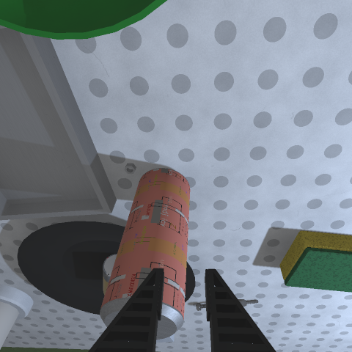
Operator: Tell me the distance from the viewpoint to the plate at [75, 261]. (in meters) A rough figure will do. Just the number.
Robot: 0.36
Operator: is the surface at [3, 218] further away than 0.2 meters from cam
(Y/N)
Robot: Y.
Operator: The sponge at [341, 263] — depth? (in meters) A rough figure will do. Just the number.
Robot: 0.27
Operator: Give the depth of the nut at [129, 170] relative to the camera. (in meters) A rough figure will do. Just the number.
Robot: 0.25
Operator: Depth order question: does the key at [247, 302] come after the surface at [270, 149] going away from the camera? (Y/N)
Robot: Y.
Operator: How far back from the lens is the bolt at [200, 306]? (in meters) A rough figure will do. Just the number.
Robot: 0.41
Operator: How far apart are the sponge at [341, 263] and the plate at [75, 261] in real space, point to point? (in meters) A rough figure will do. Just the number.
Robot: 0.34
